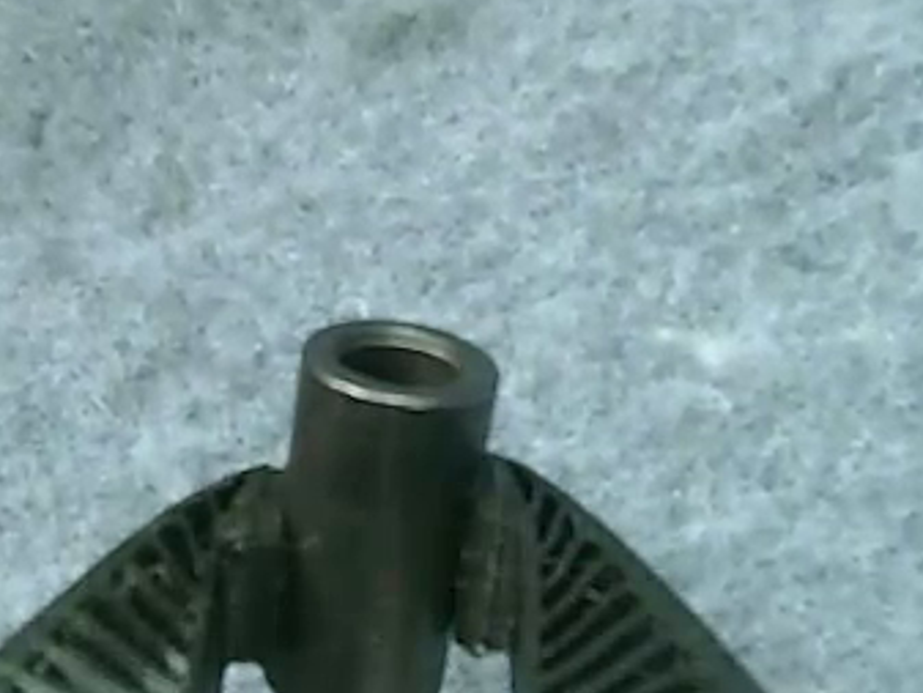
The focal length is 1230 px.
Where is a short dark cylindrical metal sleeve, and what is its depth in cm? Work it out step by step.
Position in the image: (395, 401)
Edge pixels: (284, 505), (461, 541)
Span in pixels = √((461 − 284)² + (541 − 505)²) = 181 px
Physical span ≈ 1.6 cm
Distance = focal length × physical span / span in pixels = 1230 × 1.6 / 181 = 10.9 cm
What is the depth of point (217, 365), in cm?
15.9
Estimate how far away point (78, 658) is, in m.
0.092
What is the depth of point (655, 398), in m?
0.148
